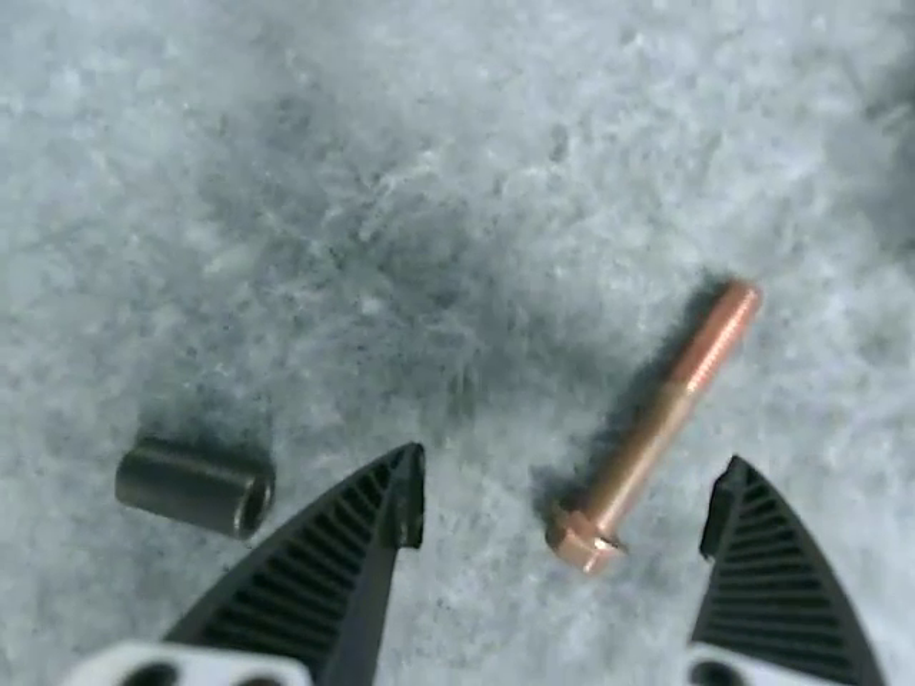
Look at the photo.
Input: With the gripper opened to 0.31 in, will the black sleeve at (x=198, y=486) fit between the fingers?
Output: no
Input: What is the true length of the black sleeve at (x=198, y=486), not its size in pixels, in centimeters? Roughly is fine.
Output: I'd guess 4 cm.
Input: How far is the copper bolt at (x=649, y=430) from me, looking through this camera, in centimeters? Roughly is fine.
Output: It's about 15 cm away.
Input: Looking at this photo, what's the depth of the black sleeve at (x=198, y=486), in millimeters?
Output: It's about 153 mm away.
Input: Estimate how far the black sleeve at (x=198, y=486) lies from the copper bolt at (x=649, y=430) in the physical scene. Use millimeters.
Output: Estimated: 106 mm.
